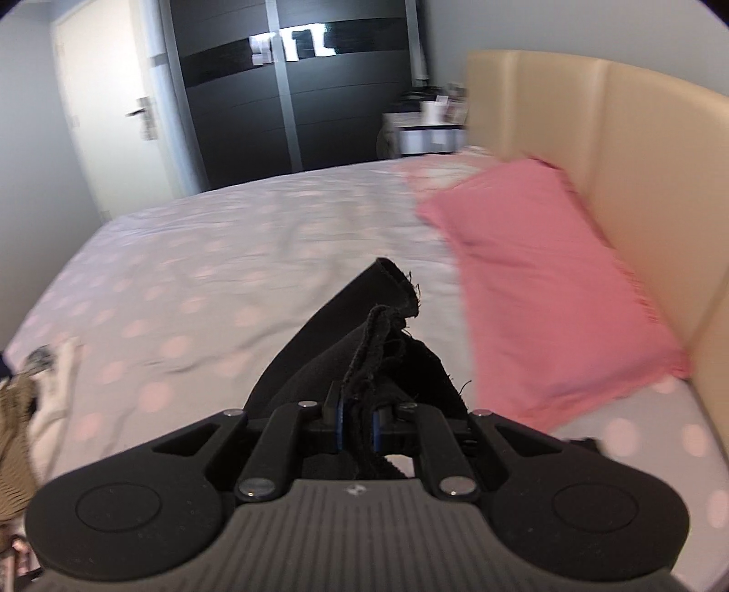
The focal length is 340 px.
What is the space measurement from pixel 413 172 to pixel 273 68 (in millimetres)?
1477

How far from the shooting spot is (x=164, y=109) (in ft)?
5.99

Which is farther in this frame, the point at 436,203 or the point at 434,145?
the point at 434,145

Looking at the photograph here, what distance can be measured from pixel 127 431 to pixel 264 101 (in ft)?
7.25

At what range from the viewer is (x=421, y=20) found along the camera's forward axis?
1.66 metres

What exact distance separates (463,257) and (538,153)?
19.16 inches

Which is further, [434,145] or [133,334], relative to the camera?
[434,145]

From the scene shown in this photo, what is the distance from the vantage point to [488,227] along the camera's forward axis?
0.73 metres

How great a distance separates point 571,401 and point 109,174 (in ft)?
10.10

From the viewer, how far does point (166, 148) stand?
6.572ft

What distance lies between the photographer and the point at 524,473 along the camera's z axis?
0.06 meters

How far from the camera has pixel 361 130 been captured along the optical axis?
2.16m

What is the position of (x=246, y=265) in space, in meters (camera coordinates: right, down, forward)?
(-0.311, -0.115, 0.910)

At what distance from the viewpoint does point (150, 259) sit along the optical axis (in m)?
1.03

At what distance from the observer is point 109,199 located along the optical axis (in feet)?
7.15

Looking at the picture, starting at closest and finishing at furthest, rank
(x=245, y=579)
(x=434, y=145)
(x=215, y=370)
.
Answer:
(x=245, y=579) < (x=215, y=370) < (x=434, y=145)

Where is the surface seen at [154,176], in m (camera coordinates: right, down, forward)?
(-1.556, -0.990, 2.133)
